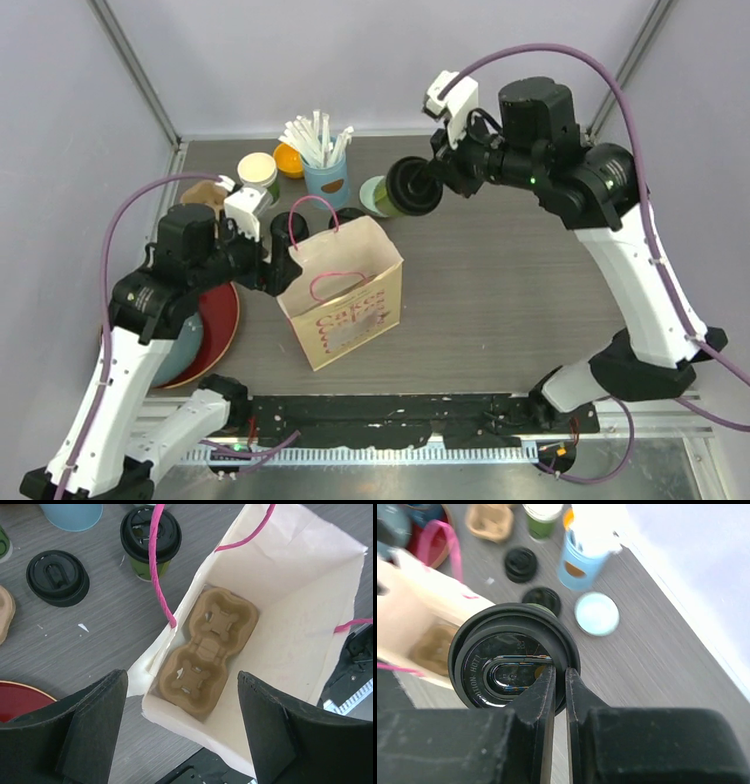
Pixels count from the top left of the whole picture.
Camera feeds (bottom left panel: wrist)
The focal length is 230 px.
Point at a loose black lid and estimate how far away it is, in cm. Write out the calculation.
Location: (56, 577)
Edge pixels: (39, 596), (77, 559)
Size in the image = sqrt((77 - 39)**2 + (596 - 559)**2) = 53 px
True size ~ 8.7 cm
Distance from the camera = focal length * true size / size in the image = 230 * 8.7 / 53 = 37.8 cm
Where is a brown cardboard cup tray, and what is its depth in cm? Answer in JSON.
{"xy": [204, 650], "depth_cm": 39.3}
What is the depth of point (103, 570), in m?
0.420
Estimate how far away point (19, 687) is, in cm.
35.9
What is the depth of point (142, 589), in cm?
42.9
